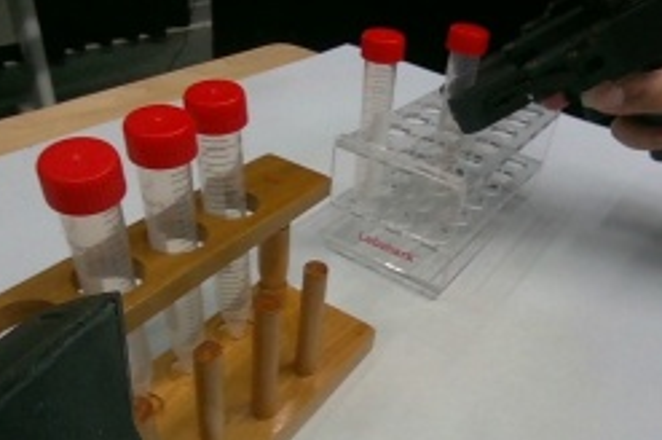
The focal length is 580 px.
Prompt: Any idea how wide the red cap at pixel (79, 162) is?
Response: approximately 1.9 centimetres

